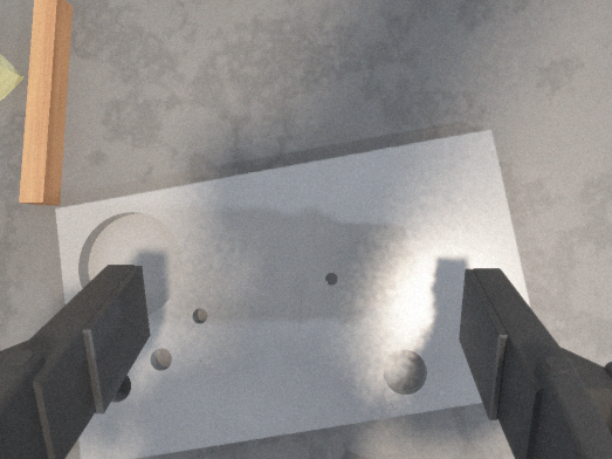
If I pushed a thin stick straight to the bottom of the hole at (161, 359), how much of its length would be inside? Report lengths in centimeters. 0.6 centimeters.
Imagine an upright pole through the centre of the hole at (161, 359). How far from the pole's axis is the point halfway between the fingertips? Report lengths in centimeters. 5.7 centimeters.
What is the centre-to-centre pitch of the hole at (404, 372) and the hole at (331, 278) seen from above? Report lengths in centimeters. 4.0 centimeters.
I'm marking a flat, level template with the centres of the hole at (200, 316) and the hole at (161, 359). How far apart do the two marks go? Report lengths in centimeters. 2.0 centimeters.
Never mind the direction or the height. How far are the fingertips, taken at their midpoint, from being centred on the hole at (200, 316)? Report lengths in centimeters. 4.0 centimeters.
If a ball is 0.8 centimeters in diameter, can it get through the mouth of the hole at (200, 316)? No.
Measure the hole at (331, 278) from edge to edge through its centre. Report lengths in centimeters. 0.4 centimeters.
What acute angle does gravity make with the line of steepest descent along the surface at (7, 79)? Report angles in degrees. 0°.
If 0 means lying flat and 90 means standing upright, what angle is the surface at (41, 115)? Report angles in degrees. 0°.
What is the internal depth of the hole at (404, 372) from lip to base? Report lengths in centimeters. 0.6 centimeters.
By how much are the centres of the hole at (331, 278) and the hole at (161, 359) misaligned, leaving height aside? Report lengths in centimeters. 6.6 centimeters.
